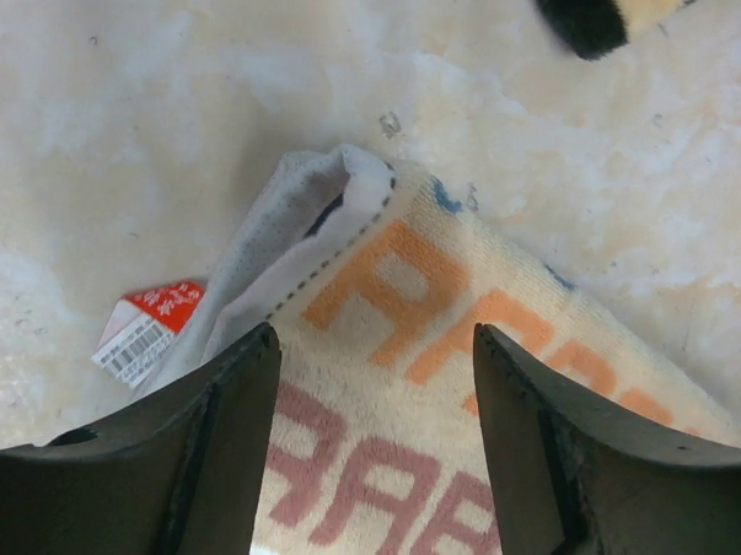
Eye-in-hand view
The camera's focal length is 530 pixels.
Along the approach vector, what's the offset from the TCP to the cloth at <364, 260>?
2.0 cm
